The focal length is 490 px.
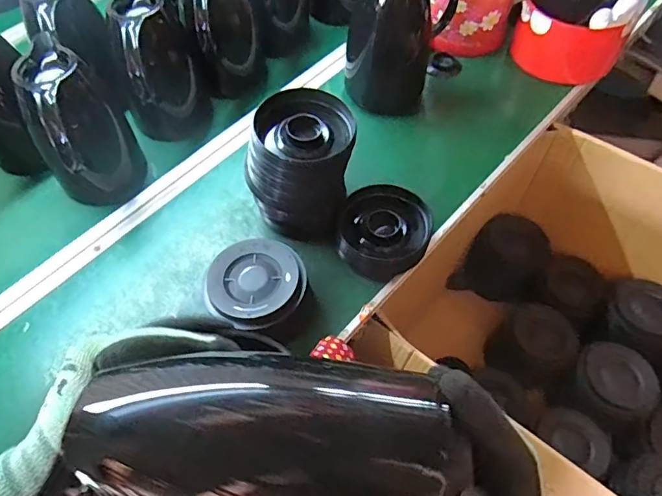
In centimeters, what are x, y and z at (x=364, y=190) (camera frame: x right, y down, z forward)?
(4.4, -7.8, 66.8)

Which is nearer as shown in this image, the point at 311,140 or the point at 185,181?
the point at 311,140

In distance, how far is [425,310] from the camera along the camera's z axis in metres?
1.049

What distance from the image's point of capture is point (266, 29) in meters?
0.829

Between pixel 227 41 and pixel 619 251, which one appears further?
pixel 619 251

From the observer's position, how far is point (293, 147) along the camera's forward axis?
0.596m

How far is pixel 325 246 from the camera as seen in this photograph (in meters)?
0.667

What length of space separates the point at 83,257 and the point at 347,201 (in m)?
0.373

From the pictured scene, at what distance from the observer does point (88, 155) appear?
2.266 ft

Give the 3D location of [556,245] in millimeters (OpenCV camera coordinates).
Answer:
(448, -6, 1005)

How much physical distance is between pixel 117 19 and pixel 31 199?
300 mm

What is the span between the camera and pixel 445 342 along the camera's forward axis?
1046 millimetres

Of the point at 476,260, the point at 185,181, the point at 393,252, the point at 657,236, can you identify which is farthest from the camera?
the point at 476,260

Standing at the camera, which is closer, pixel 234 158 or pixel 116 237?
pixel 116 237

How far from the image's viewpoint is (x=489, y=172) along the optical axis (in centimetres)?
74.4

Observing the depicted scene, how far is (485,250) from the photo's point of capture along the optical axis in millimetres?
1065

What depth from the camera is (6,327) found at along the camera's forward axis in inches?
23.82

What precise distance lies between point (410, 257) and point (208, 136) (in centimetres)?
38.3

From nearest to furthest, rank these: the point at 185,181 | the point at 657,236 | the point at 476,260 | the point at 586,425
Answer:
1. the point at 185,181
2. the point at 586,425
3. the point at 657,236
4. the point at 476,260

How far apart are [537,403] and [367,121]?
21.89 inches

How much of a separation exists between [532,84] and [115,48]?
2.438 ft

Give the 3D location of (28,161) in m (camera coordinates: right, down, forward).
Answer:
(-0.474, -0.136, 0.738)

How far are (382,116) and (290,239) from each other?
0.283 metres
